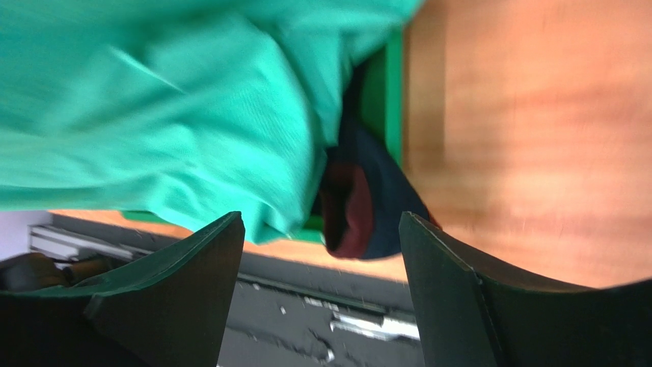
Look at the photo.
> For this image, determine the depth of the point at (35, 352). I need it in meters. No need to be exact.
0.05 meters.
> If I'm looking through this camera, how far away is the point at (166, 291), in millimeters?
78 millimeters.
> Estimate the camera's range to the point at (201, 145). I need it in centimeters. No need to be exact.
24 centimeters.
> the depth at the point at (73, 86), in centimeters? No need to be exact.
20 centimeters.
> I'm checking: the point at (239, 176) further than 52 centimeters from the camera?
No.
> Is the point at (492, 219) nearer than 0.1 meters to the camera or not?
No.
